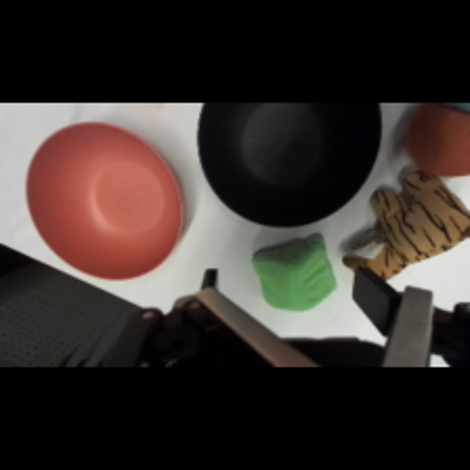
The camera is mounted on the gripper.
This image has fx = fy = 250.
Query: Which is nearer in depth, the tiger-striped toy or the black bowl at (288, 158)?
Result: The tiger-striped toy
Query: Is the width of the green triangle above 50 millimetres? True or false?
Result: True
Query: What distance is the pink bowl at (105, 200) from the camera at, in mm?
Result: Around 335 millimetres
